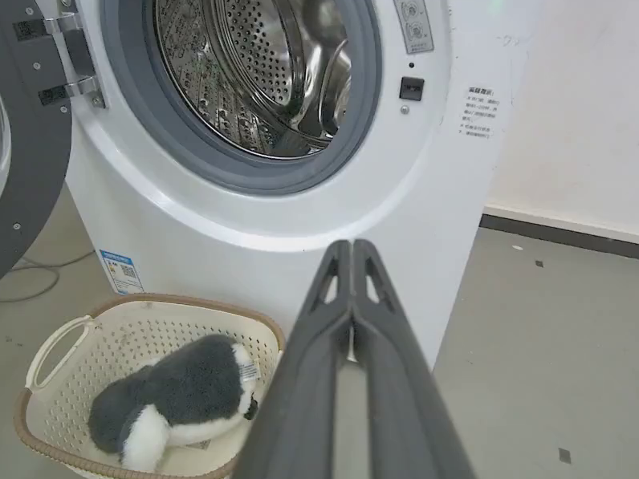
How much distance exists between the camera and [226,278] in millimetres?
634

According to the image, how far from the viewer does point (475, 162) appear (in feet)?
1.259

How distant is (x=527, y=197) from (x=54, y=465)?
1.014 m

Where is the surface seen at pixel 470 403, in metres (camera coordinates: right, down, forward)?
(0.246, 0.268, 0.630)

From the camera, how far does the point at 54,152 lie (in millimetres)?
503

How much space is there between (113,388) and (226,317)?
6.76 inches

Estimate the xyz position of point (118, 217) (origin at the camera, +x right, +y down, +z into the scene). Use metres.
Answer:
(-0.316, -0.035, 0.636)

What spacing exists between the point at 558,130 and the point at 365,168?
1.902 feet

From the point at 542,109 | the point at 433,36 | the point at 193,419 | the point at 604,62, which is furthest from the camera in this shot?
the point at 542,109

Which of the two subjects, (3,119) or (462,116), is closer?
(462,116)

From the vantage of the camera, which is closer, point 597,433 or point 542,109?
point 597,433

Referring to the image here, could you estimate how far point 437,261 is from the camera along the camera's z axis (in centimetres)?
47.4

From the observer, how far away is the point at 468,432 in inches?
23.31

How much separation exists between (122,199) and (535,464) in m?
0.726

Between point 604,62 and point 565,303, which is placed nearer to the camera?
point 604,62

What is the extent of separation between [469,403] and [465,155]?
17.39 inches

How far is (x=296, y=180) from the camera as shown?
497 millimetres

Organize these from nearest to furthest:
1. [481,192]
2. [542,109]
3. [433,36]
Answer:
[433,36]
[481,192]
[542,109]

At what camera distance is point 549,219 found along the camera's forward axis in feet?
2.977

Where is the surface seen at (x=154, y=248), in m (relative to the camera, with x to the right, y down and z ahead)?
(-0.265, 0.014, 0.651)

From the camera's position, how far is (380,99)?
0.403 metres

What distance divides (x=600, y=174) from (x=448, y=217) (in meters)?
0.611

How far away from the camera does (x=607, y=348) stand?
0.705m
